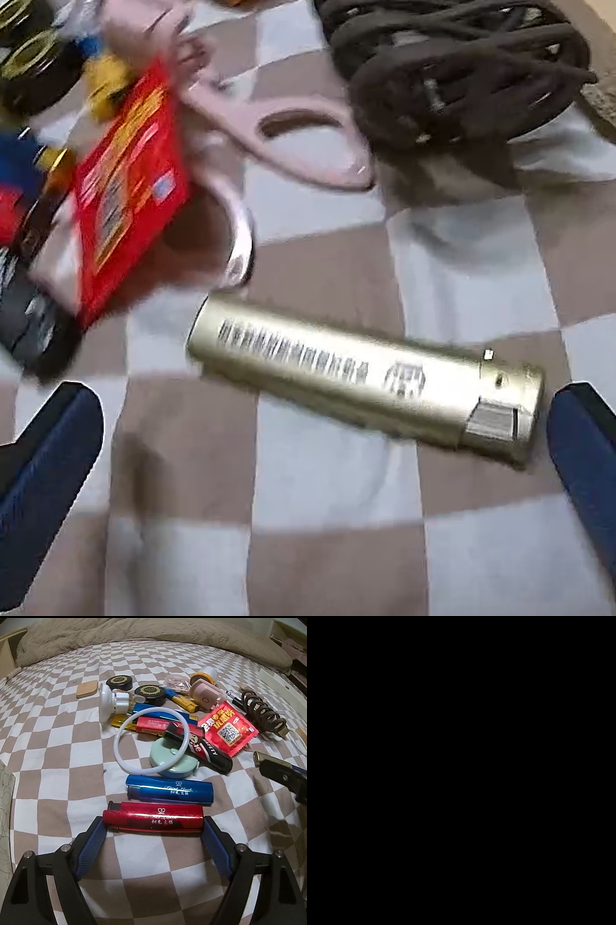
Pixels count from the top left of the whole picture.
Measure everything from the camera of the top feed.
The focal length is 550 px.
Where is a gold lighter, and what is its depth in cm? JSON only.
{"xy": [368, 390], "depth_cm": 11.1}
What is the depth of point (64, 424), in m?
0.09
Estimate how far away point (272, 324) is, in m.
0.12
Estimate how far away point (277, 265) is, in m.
0.14
